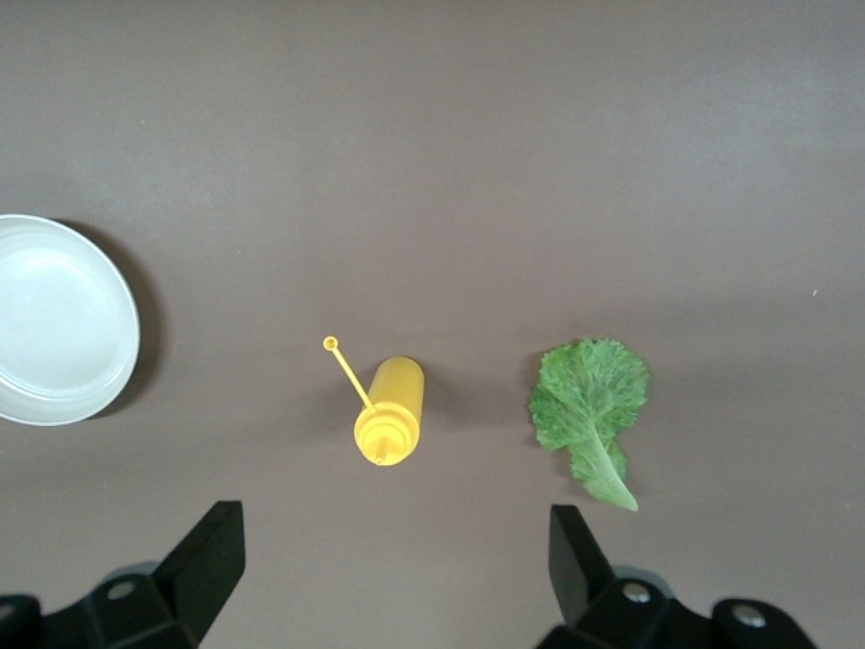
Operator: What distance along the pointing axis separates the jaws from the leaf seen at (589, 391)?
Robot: 32.8 centimetres
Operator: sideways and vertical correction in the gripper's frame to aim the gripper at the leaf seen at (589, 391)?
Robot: Right by 16.0 centimetres, down by 4.0 centimetres
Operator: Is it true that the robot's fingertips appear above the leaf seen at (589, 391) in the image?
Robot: No
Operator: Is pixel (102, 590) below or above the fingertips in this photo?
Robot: Below
